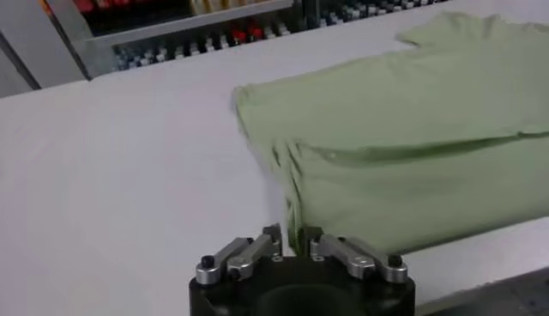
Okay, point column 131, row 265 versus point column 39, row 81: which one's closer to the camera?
point column 131, row 265
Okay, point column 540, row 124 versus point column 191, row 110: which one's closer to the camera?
point column 540, row 124
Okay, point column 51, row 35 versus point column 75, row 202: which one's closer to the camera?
point column 75, row 202
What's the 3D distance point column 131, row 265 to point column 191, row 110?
about 10.3 inches
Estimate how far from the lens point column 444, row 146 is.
about 12.5 inches
